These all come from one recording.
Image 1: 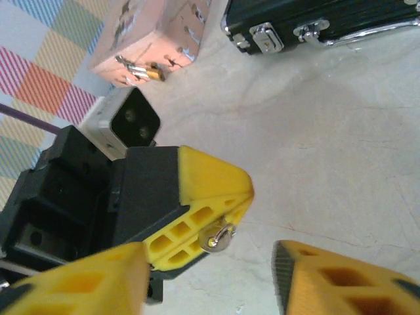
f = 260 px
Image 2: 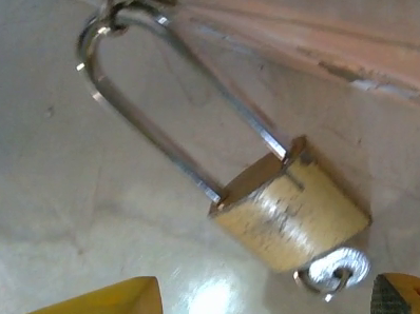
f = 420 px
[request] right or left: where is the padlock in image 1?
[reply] left
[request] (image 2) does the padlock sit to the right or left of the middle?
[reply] right
